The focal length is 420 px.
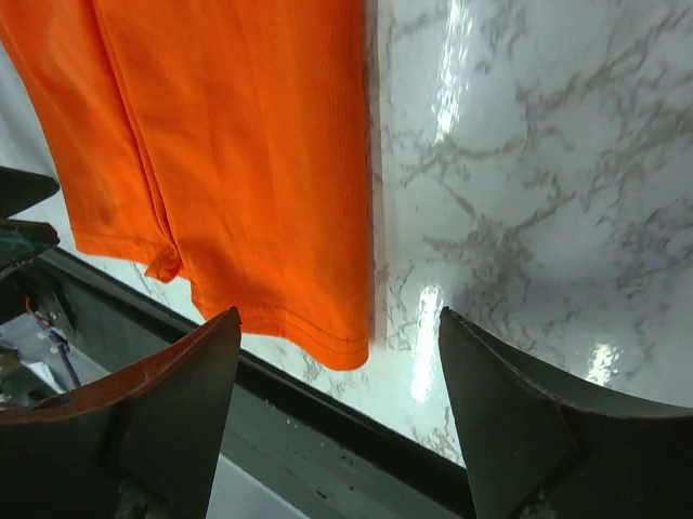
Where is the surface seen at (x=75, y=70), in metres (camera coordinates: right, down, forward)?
(-0.122, -0.086, 0.189)

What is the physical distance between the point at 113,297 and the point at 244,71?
0.276m

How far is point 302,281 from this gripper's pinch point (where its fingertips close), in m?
0.031

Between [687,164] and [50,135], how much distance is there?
28.8 centimetres

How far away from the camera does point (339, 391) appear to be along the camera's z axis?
21.9 centimetres

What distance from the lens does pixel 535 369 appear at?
91mm

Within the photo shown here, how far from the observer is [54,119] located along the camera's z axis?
22.8 cm

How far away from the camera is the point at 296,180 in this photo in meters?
0.150

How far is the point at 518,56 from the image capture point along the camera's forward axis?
0.101 metres

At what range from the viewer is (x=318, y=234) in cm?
15.2

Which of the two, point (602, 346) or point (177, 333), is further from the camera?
point (177, 333)

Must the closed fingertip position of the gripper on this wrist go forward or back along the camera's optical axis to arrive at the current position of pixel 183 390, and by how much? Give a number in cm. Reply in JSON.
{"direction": "back", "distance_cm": 5.4}

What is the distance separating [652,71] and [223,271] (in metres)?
0.173

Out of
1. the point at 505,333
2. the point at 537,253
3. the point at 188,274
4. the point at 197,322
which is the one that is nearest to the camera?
the point at 537,253

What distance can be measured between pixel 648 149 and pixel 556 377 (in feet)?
0.185

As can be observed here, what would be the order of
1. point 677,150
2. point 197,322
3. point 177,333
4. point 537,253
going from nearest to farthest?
1. point 677,150
2. point 537,253
3. point 197,322
4. point 177,333

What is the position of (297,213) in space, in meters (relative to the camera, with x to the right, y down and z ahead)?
(-0.017, -0.017, 0.157)

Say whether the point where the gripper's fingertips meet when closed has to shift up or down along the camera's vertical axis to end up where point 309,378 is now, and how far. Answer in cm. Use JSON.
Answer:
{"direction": "down", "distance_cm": 4.4}

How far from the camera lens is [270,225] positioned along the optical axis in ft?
0.577

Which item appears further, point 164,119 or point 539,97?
point 164,119

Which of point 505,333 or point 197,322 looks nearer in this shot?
point 505,333

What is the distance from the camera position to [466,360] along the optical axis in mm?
115

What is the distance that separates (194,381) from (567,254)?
4.11 inches

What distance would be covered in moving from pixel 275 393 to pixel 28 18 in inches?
9.11

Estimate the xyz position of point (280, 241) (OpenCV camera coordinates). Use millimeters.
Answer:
(-26, -8, 175)

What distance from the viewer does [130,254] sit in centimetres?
25.4

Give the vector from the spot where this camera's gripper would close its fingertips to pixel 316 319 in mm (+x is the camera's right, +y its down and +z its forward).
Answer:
(-10, 4, 27)
